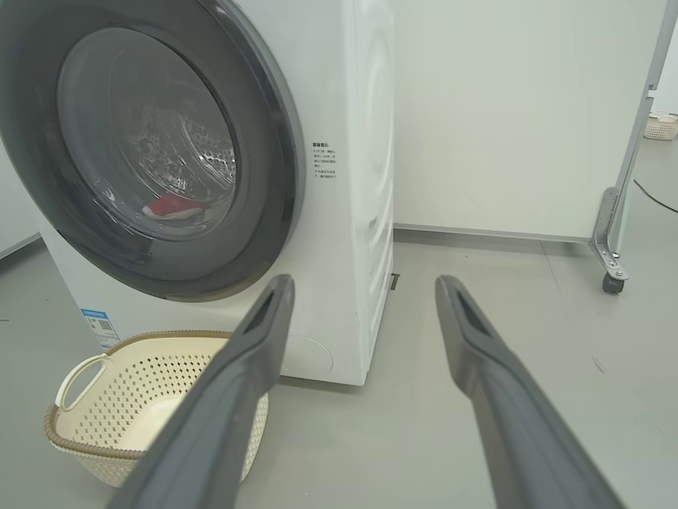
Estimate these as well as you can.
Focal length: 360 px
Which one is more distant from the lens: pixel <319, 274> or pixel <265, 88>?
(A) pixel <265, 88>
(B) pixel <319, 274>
B

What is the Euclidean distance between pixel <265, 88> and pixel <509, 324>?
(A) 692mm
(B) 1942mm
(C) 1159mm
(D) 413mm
A

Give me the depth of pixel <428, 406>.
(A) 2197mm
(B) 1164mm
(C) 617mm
C

